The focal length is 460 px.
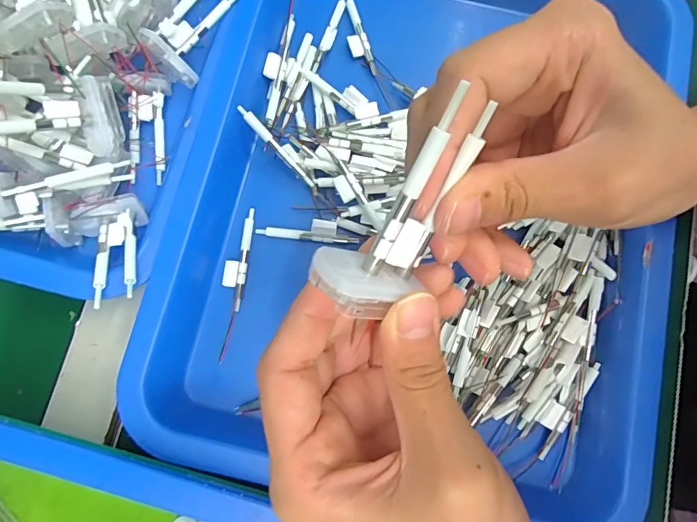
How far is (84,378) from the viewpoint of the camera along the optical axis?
25.4 centimetres

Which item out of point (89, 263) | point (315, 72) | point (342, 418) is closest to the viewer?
point (342, 418)

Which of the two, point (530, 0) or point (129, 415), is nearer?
point (129, 415)

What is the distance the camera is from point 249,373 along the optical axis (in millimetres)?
254

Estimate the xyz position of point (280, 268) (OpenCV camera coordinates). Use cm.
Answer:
(-3.9, 0.4, 26.8)

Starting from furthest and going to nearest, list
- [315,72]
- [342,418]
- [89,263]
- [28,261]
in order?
[315,72] → [89,263] → [28,261] → [342,418]

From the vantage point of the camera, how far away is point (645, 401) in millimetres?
237

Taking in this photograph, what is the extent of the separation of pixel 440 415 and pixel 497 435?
14.5 cm

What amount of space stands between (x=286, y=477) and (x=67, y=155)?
0.202m

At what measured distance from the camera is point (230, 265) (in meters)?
0.265

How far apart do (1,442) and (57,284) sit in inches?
2.96

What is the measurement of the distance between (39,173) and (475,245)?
0.217 meters

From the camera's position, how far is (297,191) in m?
0.275

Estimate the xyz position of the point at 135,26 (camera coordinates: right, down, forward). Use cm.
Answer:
(-11.6, -12.8, 25.1)

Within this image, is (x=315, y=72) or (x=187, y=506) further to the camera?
(x=315, y=72)

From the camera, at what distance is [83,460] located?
206mm

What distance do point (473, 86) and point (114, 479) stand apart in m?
0.215

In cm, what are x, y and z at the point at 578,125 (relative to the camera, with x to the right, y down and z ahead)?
(6.9, -4.1, 13.8)

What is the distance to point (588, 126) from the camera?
137mm

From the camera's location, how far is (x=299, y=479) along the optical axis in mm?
131

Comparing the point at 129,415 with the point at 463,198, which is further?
the point at 129,415

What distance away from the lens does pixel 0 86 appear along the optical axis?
0.195m

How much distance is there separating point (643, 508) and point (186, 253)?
0.886 feet
